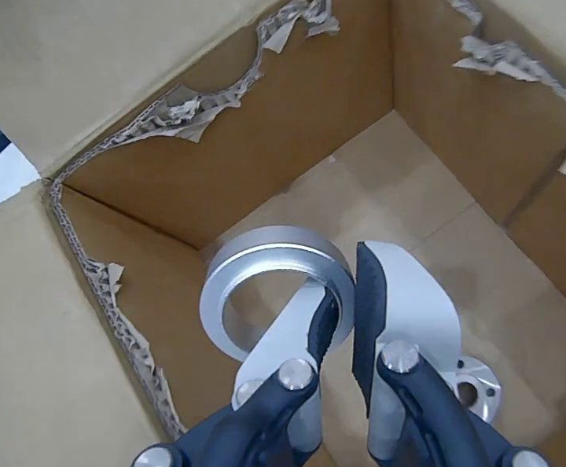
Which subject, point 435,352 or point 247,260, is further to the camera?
point 247,260

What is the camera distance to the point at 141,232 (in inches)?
11.04

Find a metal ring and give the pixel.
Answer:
(216, 310)

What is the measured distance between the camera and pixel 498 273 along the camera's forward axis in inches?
11.00

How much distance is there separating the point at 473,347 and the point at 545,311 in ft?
0.206

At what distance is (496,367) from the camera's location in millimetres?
262

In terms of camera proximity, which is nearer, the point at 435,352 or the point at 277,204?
the point at 435,352

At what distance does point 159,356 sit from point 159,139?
12.1 centimetres

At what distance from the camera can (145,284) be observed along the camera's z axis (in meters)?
0.240

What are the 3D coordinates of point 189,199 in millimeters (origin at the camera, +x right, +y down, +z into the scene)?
(-66, -21, 293)

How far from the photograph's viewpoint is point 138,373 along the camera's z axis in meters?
0.191

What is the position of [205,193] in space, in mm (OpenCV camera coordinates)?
(-56, -25, 300)

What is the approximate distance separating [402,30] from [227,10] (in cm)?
10.9

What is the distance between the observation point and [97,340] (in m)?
0.192

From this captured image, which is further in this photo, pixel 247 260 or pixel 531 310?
pixel 531 310

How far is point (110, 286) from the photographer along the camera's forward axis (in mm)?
209

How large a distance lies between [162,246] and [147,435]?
0.481ft

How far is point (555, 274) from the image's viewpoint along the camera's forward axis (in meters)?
0.246
